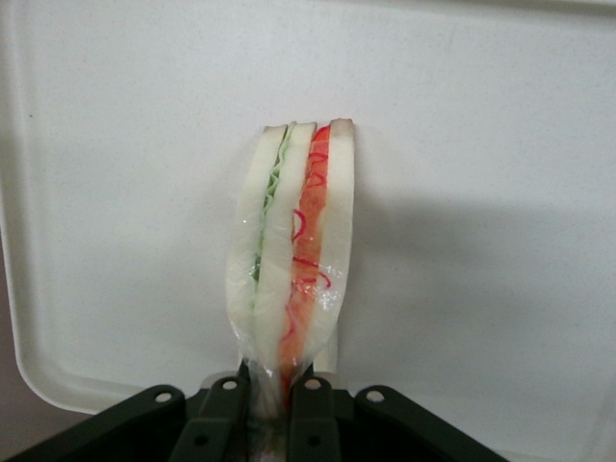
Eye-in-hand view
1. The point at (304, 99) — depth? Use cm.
19.0 centimeters
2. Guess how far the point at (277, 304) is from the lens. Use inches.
5.1 inches
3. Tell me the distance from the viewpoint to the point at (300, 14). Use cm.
17.9 centimeters
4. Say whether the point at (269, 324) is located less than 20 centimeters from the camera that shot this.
yes
